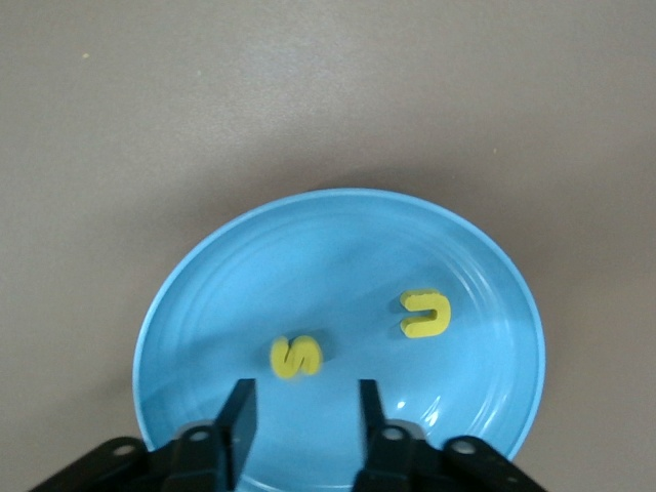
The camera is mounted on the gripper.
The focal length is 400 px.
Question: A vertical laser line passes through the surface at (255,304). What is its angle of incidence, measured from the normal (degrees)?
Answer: 4

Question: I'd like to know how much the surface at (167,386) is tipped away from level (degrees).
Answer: 28

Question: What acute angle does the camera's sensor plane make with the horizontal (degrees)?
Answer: 15

